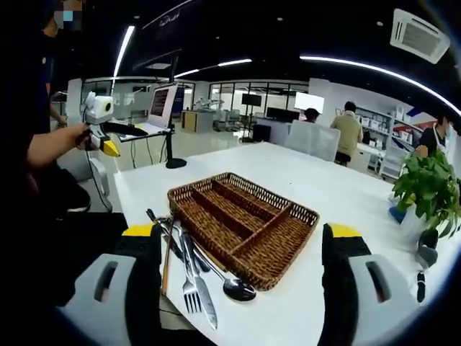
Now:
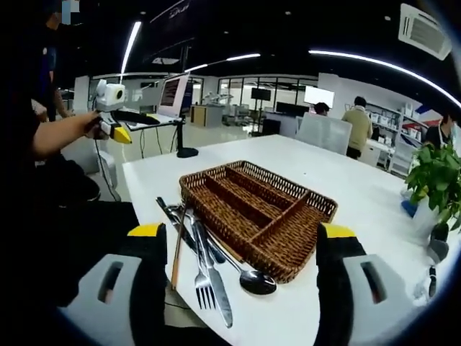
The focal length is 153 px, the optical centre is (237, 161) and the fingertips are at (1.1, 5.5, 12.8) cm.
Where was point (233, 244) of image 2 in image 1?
[216, 255]
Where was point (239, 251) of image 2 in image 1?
[222, 261]
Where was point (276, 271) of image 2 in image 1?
[256, 280]
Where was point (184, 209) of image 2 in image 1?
[172, 221]
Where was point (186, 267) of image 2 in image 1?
[174, 275]
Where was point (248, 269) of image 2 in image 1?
[231, 278]
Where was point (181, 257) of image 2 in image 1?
[170, 266]
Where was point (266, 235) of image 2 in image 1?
[248, 246]
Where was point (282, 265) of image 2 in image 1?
[259, 275]
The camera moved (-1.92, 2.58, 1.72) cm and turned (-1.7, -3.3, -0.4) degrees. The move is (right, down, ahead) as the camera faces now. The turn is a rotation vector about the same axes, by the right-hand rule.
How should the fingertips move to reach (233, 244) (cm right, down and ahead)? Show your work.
Same point in image 1: (216, 255)
Lens distortion: too large to triangulate
Depth by eye ≈ 25.1 cm
Right of the camera ≈ -0.9 cm
Down from the camera ≈ 15.4 cm
Offset = (right, down, depth) − fingertips = (-0.9, 15.4, 25.1) − (1.1, 5.5, 12.8) = (-2.0, 9.9, 12.3) cm
Between the fingers? no
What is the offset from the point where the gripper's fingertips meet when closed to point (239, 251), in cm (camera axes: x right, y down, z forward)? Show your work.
Same point in image 1: (222, 261)
Lens distortion: too large to triangulate
Depth by eye ≈ 23.8 cm
Right of the camera ≈ 0.3 cm
Down from the camera ≈ 16.2 cm
Offset = (right, down, depth) − fingertips = (0.3, 16.2, 23.8) − (1.1, 5.5, 12.8) = (-0.8, 10.7, 11.0) cm
Between the fingers? no
